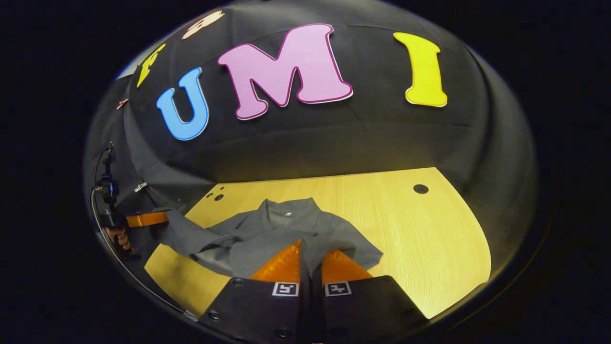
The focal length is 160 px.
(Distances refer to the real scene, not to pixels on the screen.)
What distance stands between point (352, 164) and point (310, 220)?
0.28 meters

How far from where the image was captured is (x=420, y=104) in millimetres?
313

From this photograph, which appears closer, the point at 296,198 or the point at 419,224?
the point at 419,224

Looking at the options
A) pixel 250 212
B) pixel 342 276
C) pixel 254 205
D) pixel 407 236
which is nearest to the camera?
pixel 342 276

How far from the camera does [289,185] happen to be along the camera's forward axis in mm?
617

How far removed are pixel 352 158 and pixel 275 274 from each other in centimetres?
49.3

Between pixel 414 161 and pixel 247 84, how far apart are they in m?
0.65

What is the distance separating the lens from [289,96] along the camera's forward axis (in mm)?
375

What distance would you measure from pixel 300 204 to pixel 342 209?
0.431 feet

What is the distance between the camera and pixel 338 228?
1.167 feet

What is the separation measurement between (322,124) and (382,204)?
0.32 meters

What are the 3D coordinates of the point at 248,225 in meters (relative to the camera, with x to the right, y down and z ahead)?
(-0.183, 0.176, 0.442)

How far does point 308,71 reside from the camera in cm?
31.5

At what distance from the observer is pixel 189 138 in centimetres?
50.2

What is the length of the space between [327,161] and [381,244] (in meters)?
0.36

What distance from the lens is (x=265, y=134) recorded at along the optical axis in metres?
0.48

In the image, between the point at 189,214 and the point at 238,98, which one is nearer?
the point at 238,98

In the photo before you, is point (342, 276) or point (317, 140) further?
point (317, 140)

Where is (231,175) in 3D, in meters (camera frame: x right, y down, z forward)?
(-0.359, -0.004, 0.682)

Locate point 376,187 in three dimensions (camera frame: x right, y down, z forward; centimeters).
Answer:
(23.9, 4.3, 48.5)

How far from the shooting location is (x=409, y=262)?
22.1 centimetres

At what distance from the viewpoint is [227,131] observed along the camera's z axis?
0.48 meters

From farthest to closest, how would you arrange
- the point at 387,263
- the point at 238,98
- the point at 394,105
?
the point at 238,98, the point at 394,105, the point at 387,263
